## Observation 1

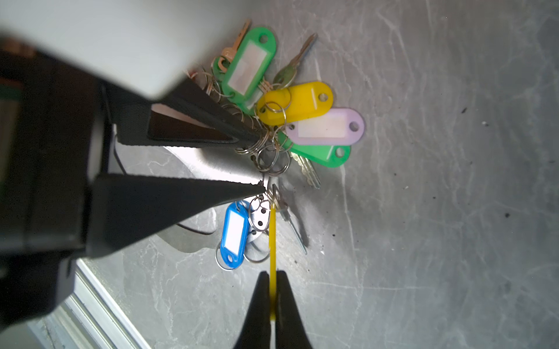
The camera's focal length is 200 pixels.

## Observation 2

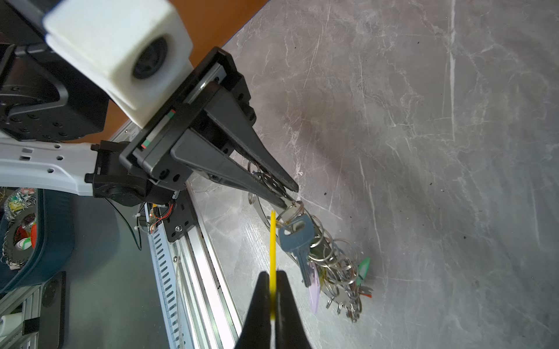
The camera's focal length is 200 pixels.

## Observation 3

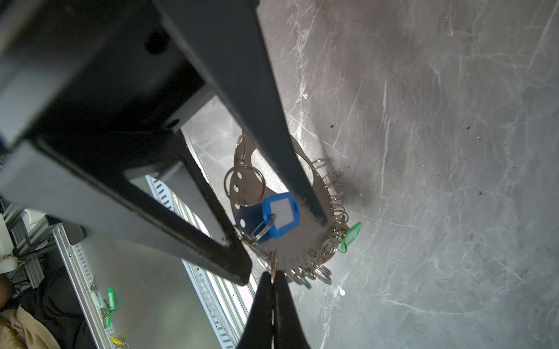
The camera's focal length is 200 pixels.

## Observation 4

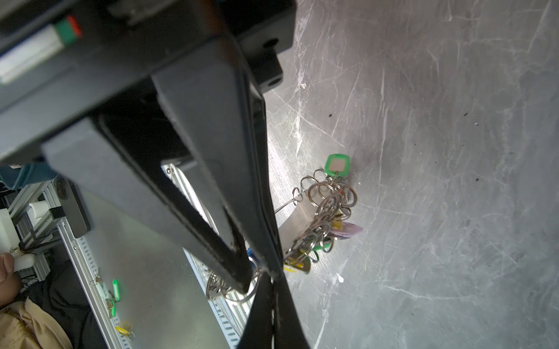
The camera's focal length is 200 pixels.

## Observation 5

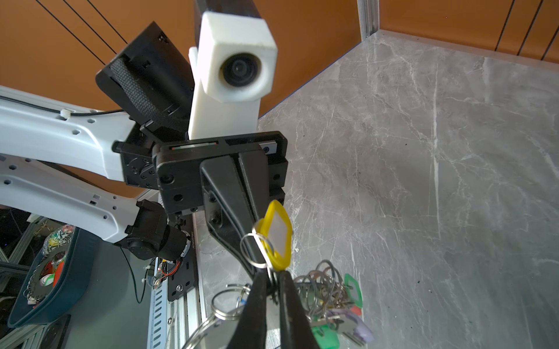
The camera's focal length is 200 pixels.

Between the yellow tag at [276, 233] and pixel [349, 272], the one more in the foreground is the yellow tag at [276, 233].
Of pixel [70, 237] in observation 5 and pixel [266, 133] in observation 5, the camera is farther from pixel [70, 237] in observation 5.
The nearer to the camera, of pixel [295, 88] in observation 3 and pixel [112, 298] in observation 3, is pixel [295, 88] in observation 3.
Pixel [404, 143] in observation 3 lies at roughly 219 mm from the camera.
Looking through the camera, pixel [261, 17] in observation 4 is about 61 mm away.
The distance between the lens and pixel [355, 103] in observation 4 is 234 mm.
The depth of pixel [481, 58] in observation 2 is 270 mm.
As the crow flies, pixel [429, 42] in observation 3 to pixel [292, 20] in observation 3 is 154 mm.
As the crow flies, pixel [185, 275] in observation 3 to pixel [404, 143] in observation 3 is 414 mm.
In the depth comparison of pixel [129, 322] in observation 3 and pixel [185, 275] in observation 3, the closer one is pixel [185, 275] in observation 3.
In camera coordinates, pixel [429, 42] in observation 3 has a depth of 202 mm.
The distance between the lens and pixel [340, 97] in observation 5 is 508 mm.
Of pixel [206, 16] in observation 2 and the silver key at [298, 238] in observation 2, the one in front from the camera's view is the silver key at [298, 238] in observation 2.
